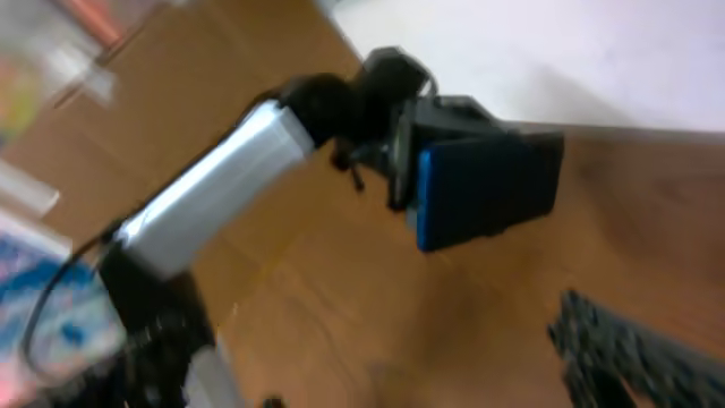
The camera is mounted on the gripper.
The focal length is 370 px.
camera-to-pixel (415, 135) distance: 31 centimetres
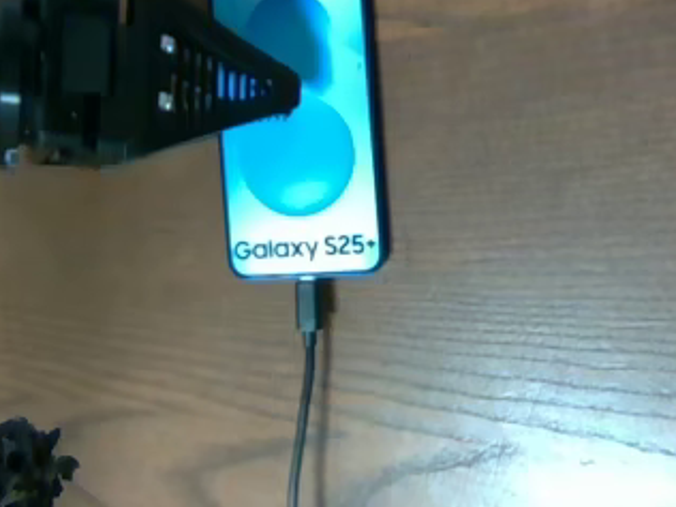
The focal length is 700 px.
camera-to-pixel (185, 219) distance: 37 centimetres
